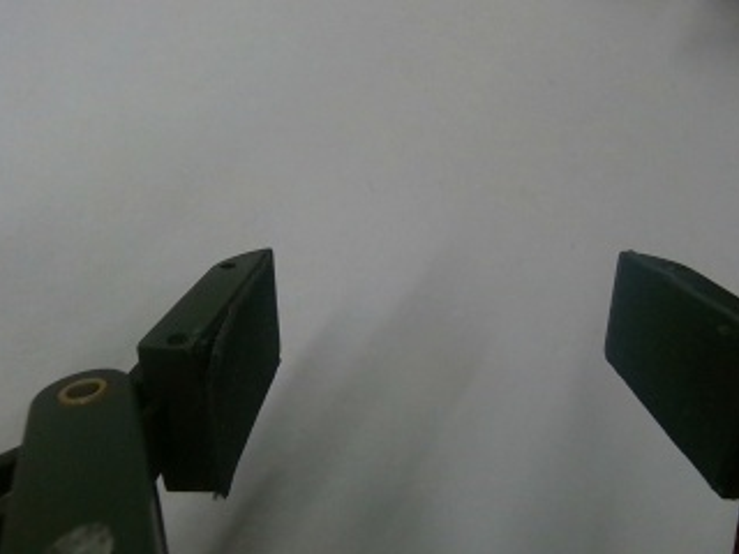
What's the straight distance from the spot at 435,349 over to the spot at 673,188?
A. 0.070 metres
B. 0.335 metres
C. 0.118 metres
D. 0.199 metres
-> C.
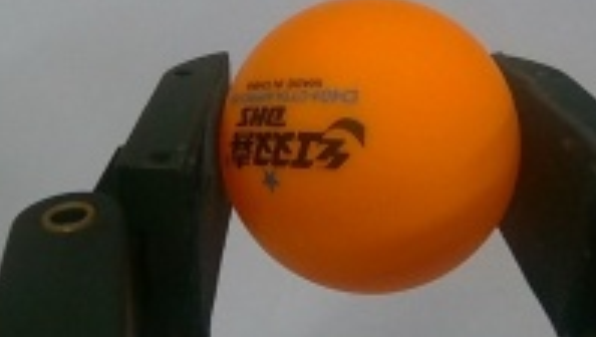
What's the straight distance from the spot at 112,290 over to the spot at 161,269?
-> 0.017 metres
